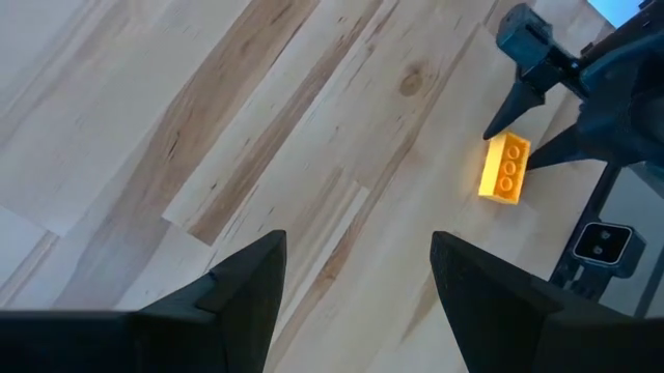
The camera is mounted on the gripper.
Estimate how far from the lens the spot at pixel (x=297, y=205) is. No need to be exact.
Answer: 28 cm or so.
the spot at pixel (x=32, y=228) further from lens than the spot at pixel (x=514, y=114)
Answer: No
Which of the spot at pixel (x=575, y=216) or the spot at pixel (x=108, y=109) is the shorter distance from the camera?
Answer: The spot at pixel (x=108, y=109) sits closer.
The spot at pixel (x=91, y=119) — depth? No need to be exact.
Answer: Close to 24 cm.
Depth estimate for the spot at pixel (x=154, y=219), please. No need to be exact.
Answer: The camera is 25 cm from the spot at pixel (x=154, y=219).
